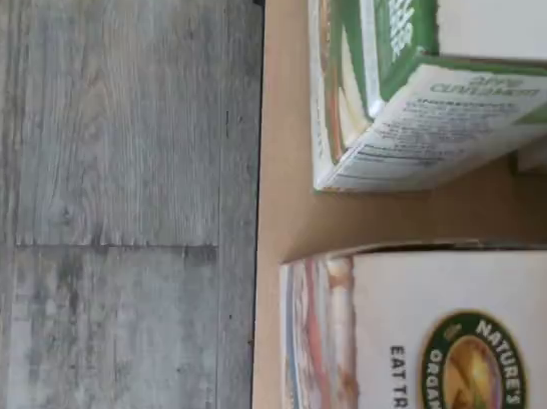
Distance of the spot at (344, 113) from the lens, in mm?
Depth: 215 millimeters.
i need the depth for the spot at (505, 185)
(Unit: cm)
Close to 33.2 centimeters.
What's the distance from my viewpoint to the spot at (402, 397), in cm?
The spot at (402, 397) sits about 11.5 centimeters away.
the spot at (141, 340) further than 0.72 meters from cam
no
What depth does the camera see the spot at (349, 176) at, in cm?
Looks like 27.0 centimeters.
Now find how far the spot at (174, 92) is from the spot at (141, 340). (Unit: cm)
approx 16.8 centimeters
